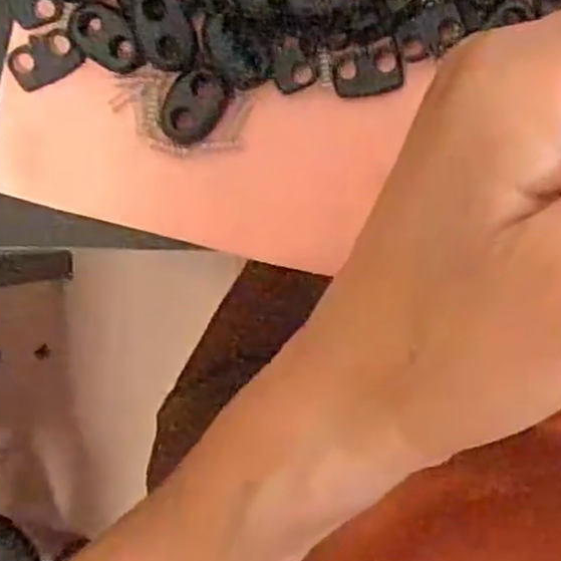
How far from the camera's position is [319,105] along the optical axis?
0.671 ft

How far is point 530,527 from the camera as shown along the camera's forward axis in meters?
0.28

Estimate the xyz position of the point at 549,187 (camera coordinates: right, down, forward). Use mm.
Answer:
(46, -16, 131)

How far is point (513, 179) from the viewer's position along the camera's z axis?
13.1 cm

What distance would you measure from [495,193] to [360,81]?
0.263 ft

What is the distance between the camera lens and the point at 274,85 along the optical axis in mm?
205

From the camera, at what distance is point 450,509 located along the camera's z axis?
278 mm

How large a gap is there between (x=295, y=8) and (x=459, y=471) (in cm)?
17.4

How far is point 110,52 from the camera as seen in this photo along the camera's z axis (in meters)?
0.21

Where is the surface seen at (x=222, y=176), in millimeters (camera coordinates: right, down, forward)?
(-15, -28, 209)

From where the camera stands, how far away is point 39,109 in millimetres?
209

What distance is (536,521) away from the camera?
0.28m

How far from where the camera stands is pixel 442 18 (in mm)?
193

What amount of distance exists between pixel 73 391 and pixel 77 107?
7.9 cm

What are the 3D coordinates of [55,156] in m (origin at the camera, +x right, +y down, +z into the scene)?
(-0.059, -0.033, 0.209)
